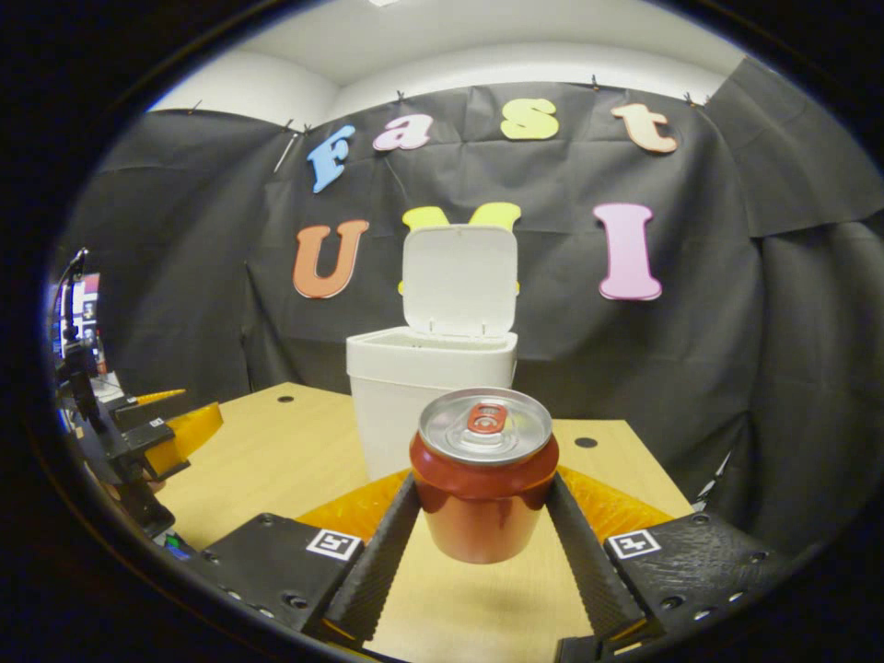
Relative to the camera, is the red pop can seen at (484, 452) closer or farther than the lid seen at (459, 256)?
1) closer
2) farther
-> 1
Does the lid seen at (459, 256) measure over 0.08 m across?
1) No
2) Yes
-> 2
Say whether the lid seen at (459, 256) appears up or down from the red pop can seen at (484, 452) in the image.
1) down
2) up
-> 2
